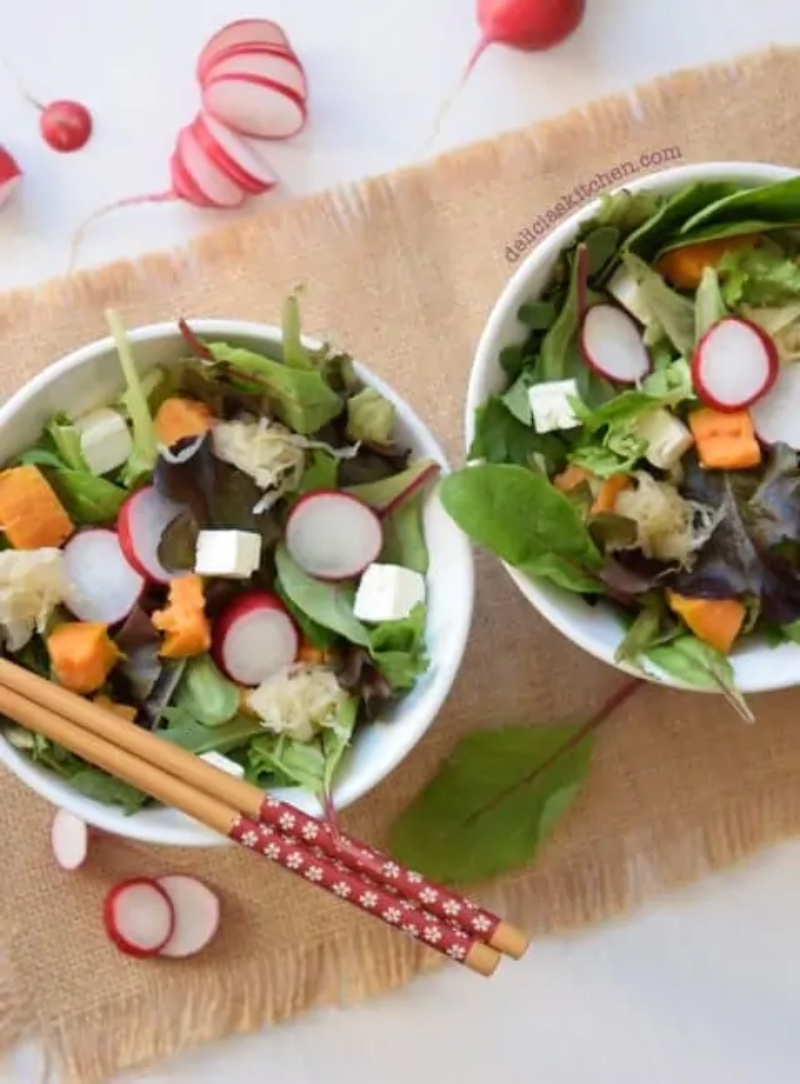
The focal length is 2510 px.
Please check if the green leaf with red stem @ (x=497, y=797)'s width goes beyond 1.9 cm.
yes
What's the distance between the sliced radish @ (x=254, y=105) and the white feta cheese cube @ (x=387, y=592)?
16.9 cm
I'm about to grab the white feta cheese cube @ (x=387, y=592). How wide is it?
1.7 cm
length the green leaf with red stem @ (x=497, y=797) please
9.0 cm
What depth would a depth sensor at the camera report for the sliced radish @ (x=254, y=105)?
77.7 cm
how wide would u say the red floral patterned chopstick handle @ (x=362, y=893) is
0.7 cm
